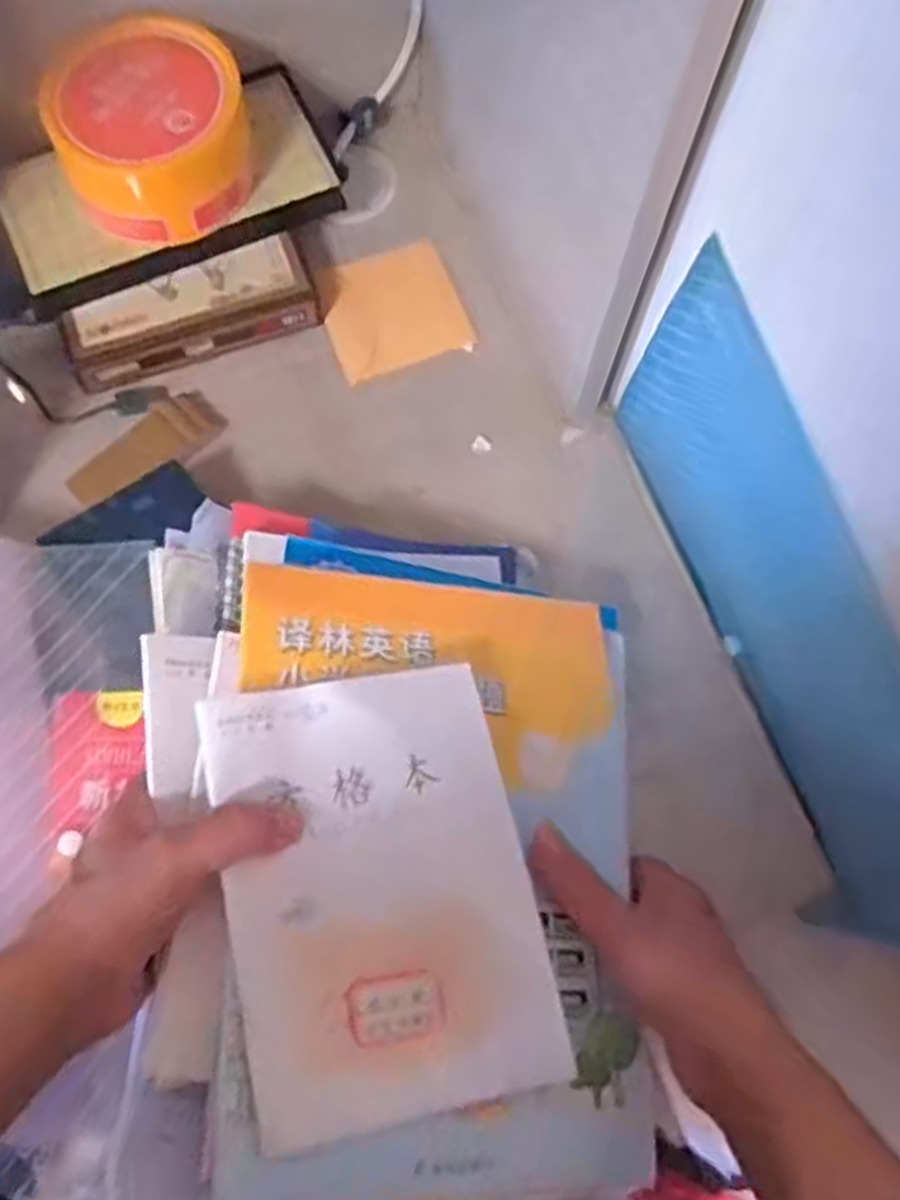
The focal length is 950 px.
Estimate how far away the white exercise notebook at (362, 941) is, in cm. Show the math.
Edge pixels: (334, 680), (421, 1119)
Actual span: about 18.4 cm
Span in pixels = sqrt((421 - 334)^2 + (1119 - 680)^2) = 448 px
Distance from the camera = focal length * actual span / span in pixels = 950 * 18.4 / 448 = 39.0 cm
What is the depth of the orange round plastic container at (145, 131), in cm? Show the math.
Edge pixels: (148, 14), (148, 247)
Actual span: about 13.4 cm
Span in pixels = 247 - 14 = 233 px
Distance from the camera = focal length * actual span / span in pixels = 950 * 13.4 / 233 = 54.6 cm
